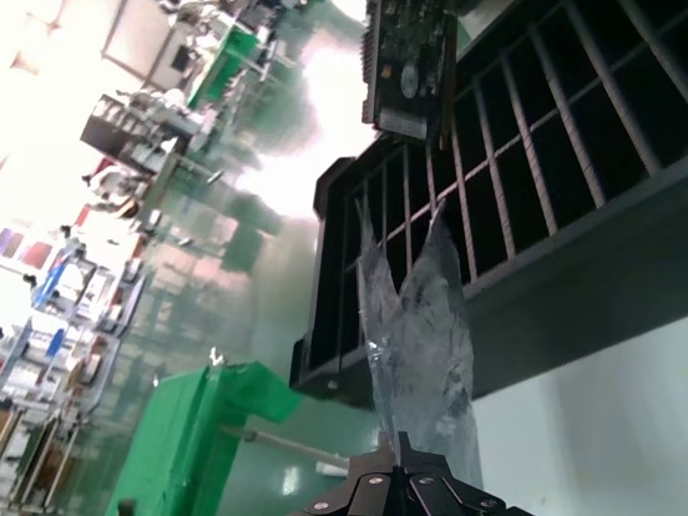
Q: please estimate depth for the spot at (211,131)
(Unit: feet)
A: 24.9
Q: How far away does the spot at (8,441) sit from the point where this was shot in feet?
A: 19.8
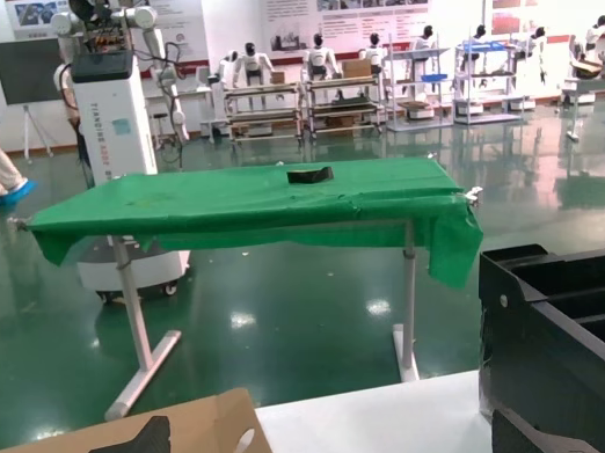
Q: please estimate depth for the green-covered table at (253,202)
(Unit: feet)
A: 4.1
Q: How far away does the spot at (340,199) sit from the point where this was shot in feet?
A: 3.8
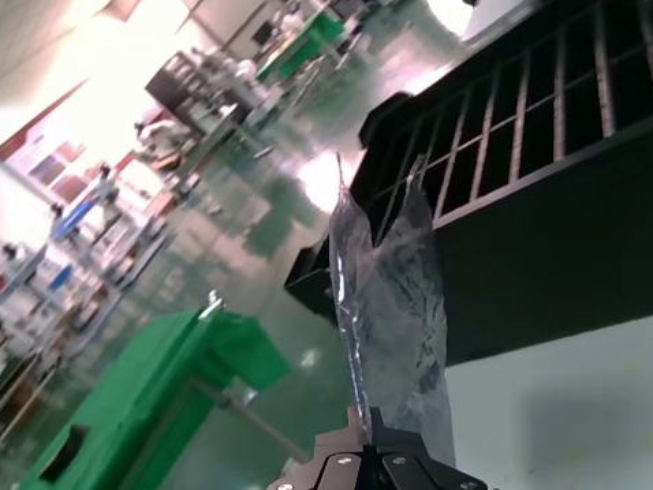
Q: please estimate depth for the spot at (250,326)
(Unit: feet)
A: 4.1
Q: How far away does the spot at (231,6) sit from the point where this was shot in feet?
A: 25.9
